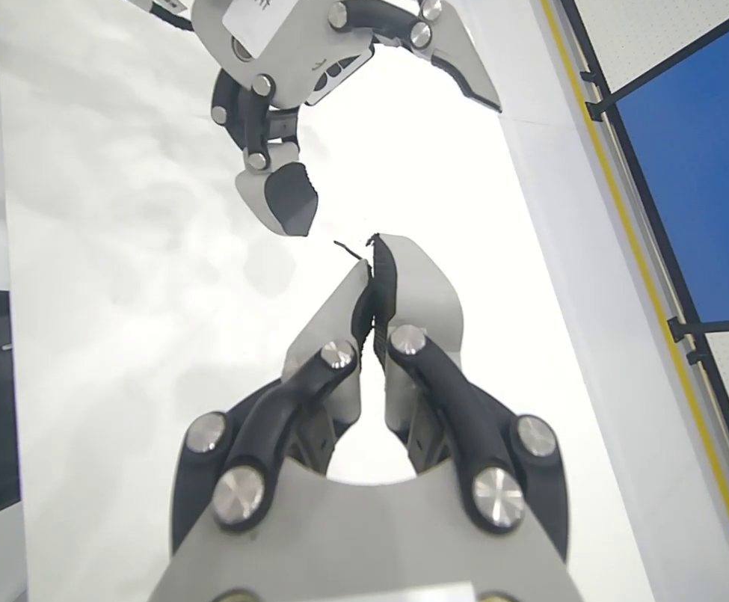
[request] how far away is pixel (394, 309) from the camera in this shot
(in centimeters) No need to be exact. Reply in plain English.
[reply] Pixel (394, 309) is at a depth of 10 cm.
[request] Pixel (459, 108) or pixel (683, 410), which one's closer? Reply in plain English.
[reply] Pixel (683, 410) and pixel (459, 108) differ in depth, and the closer of them is pixel (459, 108).
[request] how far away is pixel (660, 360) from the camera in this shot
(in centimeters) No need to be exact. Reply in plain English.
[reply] The distance between the lens and pixel (660, 360) is 176 cm.
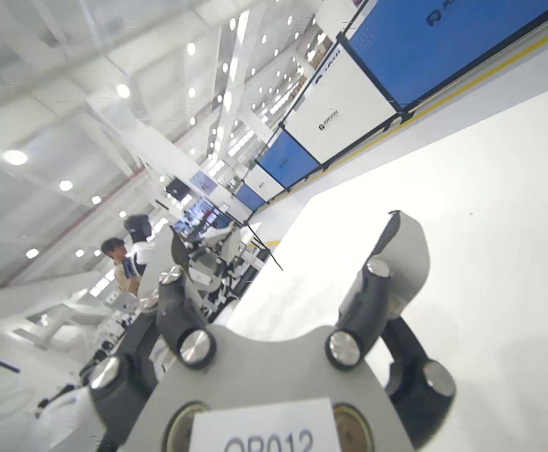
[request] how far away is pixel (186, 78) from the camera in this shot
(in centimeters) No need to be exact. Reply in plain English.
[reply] Pixel (186, 78) is at a depth of 455 cm.
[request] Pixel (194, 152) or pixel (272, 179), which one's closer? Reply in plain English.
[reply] Pixel (272, 179) and pixel (194, 152) differ in depth, and the closer of them is pixel (272, 179).
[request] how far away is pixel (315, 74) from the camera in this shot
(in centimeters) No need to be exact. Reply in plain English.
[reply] The distance between the lens and pixel (315, 74) is 225 cm.
